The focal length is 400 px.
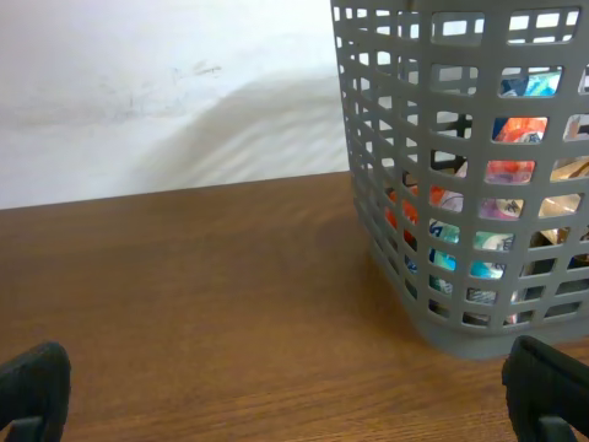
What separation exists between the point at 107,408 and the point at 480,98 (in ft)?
1.031

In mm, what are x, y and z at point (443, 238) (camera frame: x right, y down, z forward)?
(96, 11, 252)

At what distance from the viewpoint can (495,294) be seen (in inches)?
10.34

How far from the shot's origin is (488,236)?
23.4cm

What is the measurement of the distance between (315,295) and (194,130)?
32.6 cm

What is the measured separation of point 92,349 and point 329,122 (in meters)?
0.545

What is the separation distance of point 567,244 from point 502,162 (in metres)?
0.069

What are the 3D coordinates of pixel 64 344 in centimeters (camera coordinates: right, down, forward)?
(-20.1, 10.8, 35.1)

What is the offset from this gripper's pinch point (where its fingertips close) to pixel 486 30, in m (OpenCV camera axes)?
(0.079, -0.114, 0.069)

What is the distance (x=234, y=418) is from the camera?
277 millimetres

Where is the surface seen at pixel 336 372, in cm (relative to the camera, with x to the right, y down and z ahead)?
(3.3, 11.6, 30.4)

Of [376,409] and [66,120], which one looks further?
[66,120]

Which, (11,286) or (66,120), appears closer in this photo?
(11,286)

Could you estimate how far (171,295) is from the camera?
15.73 inches

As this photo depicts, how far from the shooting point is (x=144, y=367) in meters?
0.322

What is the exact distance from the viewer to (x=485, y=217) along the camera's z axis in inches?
8.62

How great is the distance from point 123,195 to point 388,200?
0.455m

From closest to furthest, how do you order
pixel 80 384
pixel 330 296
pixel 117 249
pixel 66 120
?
pixel 80 384 → pixel 330 296 → pixel 117 249 → pixel 66 120

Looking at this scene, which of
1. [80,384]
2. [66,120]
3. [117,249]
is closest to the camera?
[80,384]

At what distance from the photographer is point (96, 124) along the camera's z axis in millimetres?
560

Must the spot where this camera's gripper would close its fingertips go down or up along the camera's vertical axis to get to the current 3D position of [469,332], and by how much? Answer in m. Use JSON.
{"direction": "down", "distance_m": 0.045}

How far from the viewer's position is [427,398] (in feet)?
0.913

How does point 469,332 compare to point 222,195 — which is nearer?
point 469,332

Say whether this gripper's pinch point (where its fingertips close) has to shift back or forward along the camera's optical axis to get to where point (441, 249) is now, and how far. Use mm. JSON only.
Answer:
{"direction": "forward", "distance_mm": 154}

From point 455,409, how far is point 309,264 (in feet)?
0.666

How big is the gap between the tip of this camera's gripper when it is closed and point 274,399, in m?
0.215

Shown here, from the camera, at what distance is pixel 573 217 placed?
0.218 meters
